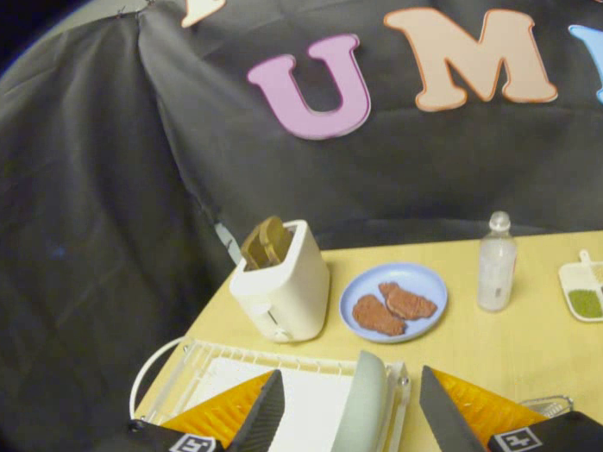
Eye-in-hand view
[request] depth of the spot at pixel 507,226
[1] 62.9 cm [2] 15.8 cm [3] 31.5 cm [4] 125.7 cm
[reply] 3
[request] depth of the spot at pixel 237,76
[1] 64.1 cm [2] 91.1 cm
[reply] 1
[request] depth of the spot at pixel 241,305
[1] 69.6 cm [2] 106.5 cm [3] 45.5 cm [4] 29.7 cm
[reply] 3
